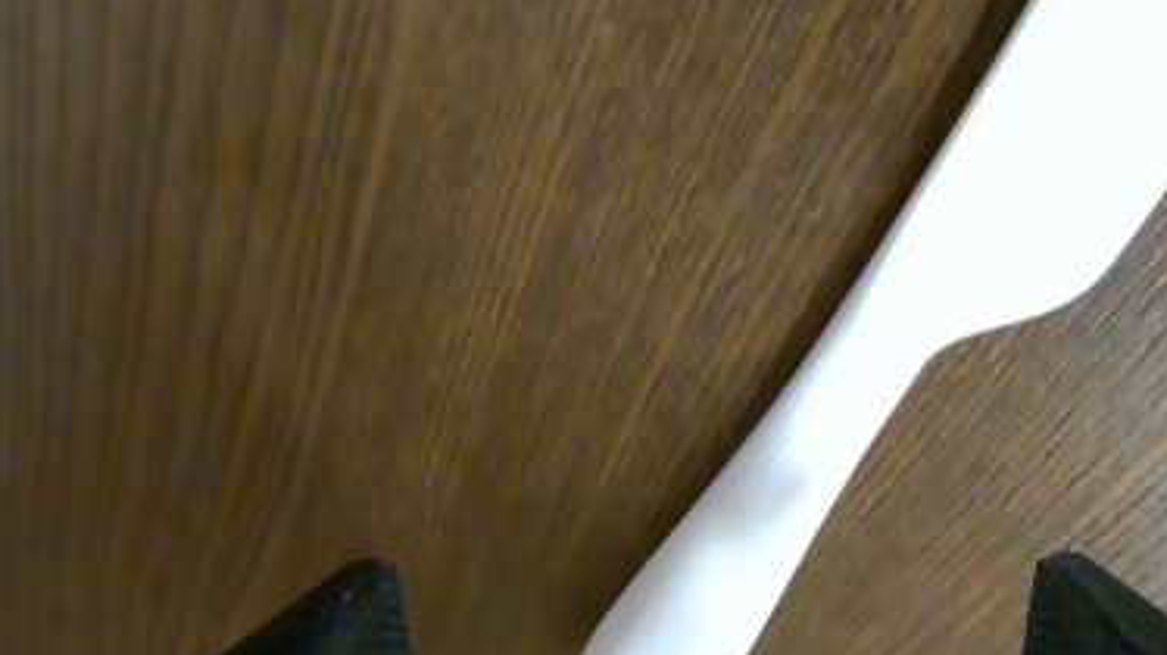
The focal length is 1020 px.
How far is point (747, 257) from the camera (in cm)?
12.5
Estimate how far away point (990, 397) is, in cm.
12.6
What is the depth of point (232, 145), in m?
0.139
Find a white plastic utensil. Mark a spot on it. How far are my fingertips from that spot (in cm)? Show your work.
Where the fingertips would meet: at (712, 610), depth ≈ 9.5 cm
White plastic utensil: at (1065, 154), depth ≈ 10.8 cm
Ahead = object depth − fingertip depth = 10.8 − 9.5 = 1.3 cm
Right of the fingertips ≈ 3.7 cm
Down from the fingertips ≈ -4.4 cm
Straight-line distance = √(ahead² + right² + down²) = √(1.3² + 3.7² + (-4.4)²) = 5.9 cm
